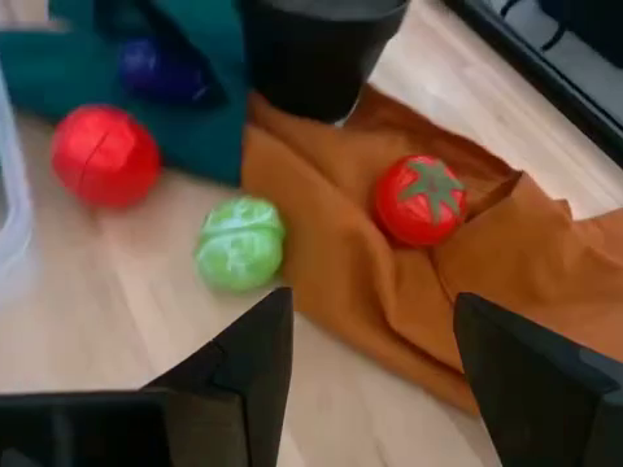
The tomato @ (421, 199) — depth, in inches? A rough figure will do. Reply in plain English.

The distance from the camera to the tomato @ (421, 199) is 9 inches.

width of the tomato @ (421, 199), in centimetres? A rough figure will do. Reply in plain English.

The estimated width of the tomato @ (421, 199) is 5 centimetres.

